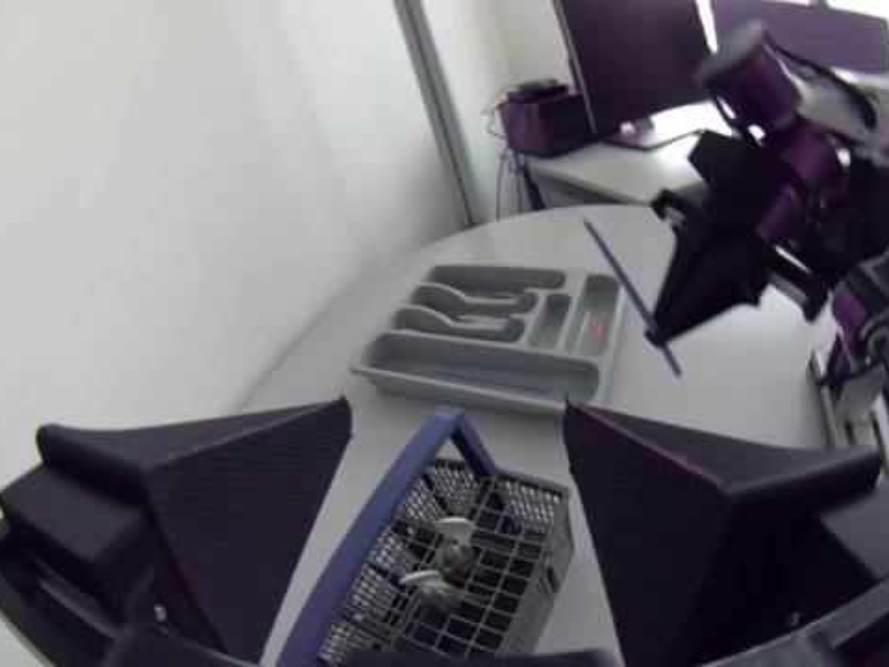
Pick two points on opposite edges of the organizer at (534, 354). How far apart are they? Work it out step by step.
Real size ≈ 36.0 cm
Edge pixels: (383, 323), (613, 348)
Size in pixels = sqrt((613 - 383)^2 + (348 - 323)^2) = 231 px
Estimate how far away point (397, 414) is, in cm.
57.2
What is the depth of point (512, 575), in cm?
24.1
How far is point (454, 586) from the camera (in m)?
0.24
